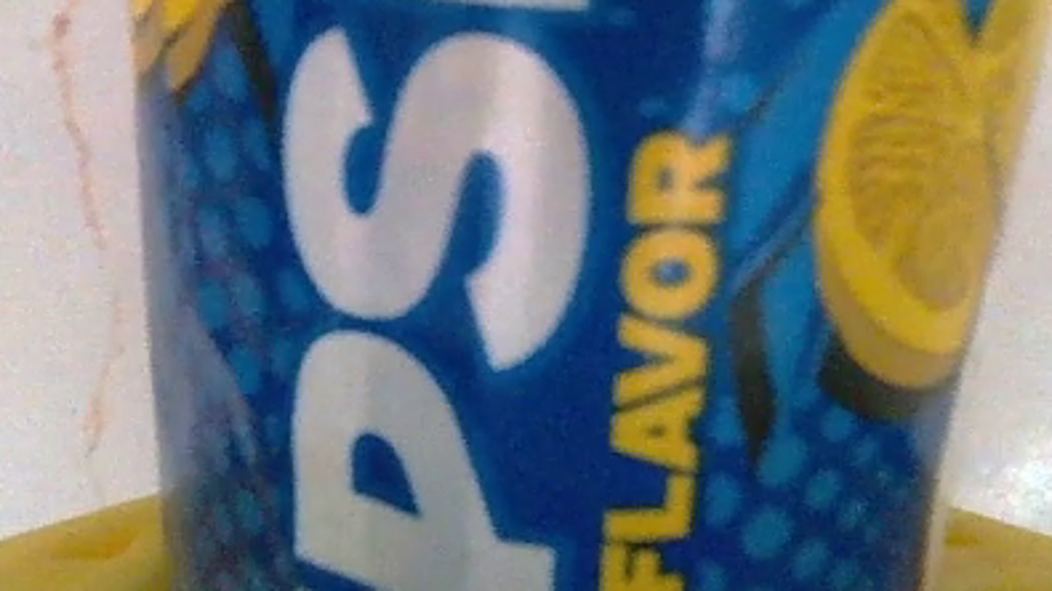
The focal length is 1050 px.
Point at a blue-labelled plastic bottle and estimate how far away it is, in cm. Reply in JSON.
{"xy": [600, 150], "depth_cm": 5.0}
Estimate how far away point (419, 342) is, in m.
0.05
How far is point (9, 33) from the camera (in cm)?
11.8
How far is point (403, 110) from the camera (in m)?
0.05
